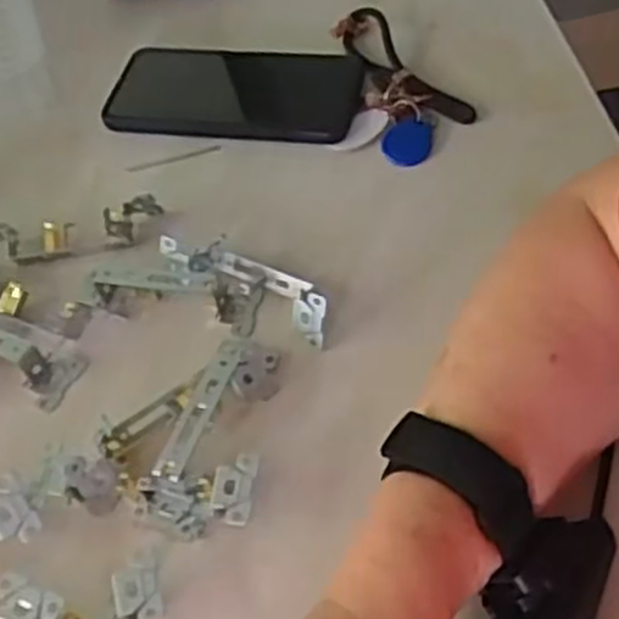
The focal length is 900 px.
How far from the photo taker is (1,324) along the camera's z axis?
1.654ft

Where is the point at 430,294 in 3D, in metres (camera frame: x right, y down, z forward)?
(0.068, -0.009, 0.500)

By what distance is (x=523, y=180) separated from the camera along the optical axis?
54.2cm

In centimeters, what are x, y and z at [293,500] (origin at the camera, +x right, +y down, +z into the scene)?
(-0.7, 8.9, 43.1)

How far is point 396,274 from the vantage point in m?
0.510

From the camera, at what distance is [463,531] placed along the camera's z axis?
324 millimetres

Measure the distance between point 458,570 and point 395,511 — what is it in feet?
0.099

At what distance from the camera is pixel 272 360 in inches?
18.88

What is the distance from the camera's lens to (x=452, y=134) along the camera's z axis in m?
0.566

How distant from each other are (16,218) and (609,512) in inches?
15.56

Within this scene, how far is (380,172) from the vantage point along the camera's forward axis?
1.820ft

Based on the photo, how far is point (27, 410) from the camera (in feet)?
1.591

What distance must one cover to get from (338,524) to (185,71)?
0.358 meters

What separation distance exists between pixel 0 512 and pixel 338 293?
201 mm

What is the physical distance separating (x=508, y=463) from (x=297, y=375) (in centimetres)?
15.7

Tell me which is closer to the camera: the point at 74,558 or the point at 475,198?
the point at 74,558

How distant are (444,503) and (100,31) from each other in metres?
0.481

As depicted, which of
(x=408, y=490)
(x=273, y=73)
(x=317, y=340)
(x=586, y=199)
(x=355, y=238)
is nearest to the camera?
(x=408, y=490)

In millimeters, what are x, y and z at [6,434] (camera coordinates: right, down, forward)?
(-155, 64, 480)

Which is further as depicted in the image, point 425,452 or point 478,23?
point 478,23

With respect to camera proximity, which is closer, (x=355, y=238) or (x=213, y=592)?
(x=213, y=592)

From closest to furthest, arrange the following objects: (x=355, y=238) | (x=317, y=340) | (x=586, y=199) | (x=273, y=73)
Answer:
(x=586, y=199) < (x=317, y=340) < (x=355, y=238) < (x=273, y=73)

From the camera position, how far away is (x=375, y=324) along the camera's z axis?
49.1cm
